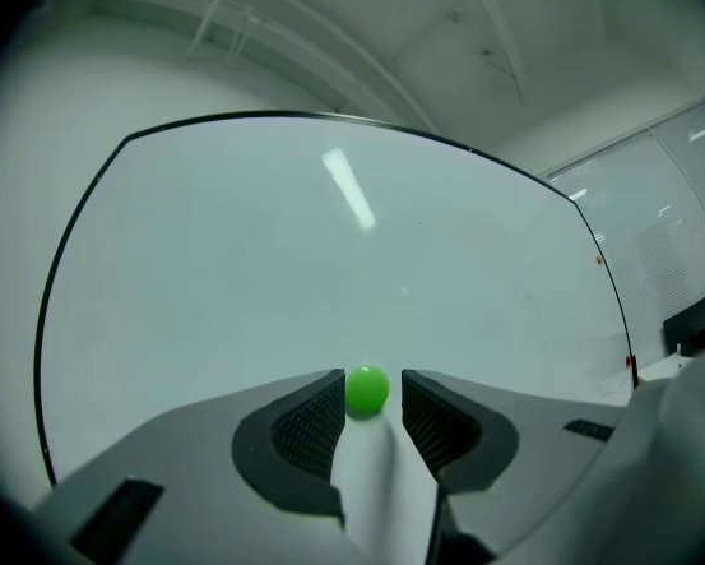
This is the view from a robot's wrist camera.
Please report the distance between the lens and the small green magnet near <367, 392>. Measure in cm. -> 11.7 cm
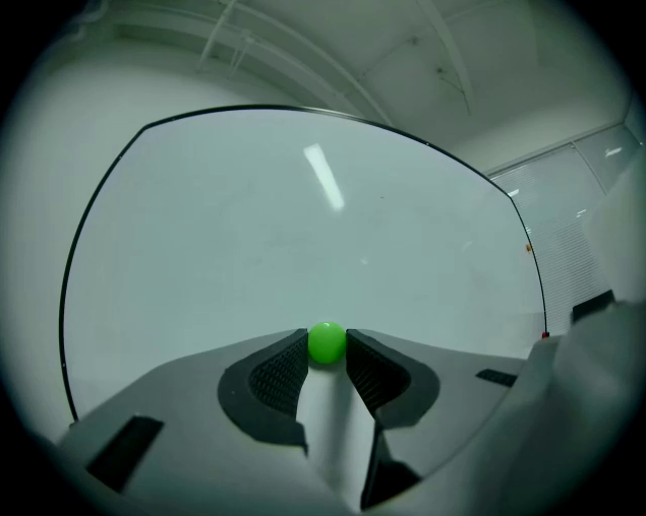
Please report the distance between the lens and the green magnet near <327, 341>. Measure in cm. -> 10.1 cm
